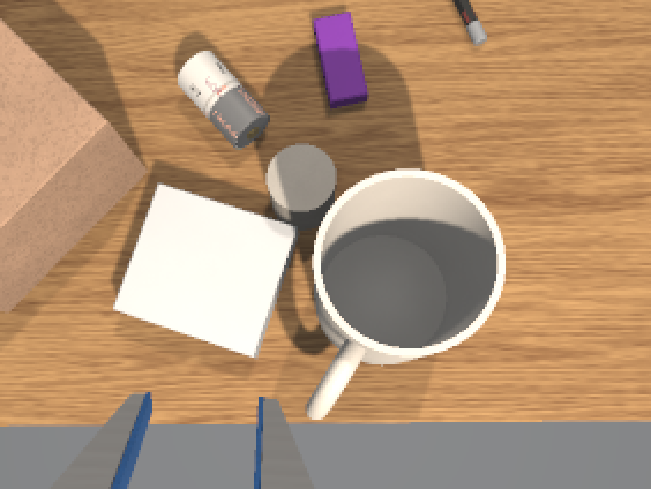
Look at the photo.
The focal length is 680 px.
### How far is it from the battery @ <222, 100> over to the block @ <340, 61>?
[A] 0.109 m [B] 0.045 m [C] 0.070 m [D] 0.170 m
C

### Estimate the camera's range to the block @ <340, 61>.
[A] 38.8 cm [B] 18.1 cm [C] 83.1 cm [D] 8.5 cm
A

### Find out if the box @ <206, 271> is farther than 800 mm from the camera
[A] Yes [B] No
B

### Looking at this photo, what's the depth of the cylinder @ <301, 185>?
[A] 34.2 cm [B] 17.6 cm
A

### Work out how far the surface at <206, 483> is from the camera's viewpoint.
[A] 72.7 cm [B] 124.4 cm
B

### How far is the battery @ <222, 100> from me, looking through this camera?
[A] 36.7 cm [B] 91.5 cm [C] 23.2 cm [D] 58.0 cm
A

